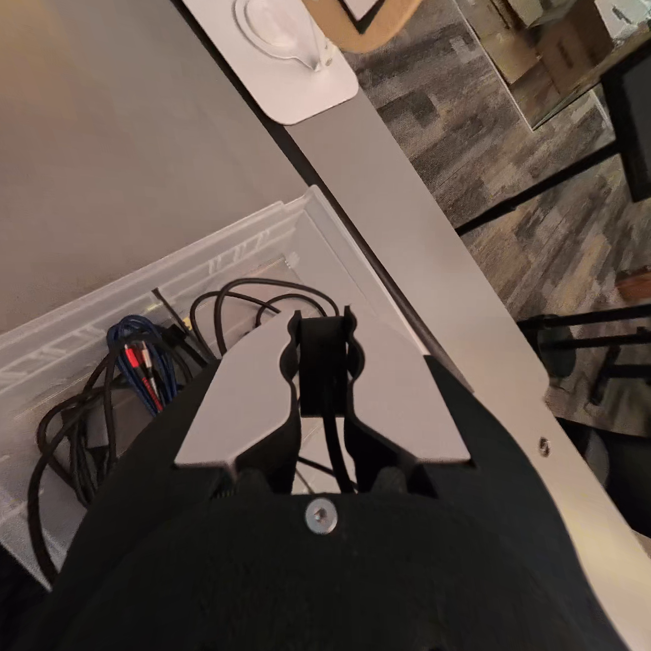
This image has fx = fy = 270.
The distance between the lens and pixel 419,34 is 5.3 ft.
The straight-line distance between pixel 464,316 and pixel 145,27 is 1.7 ft.
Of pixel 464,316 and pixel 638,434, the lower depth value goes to pixel 464,316.
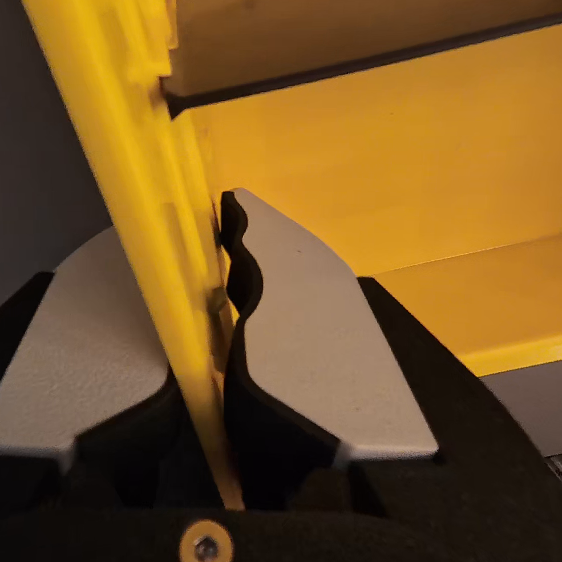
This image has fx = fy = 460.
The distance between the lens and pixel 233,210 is 0.4 ft.
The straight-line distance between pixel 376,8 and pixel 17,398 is 0.3 ft.
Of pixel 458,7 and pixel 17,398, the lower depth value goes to pixel 17,398.
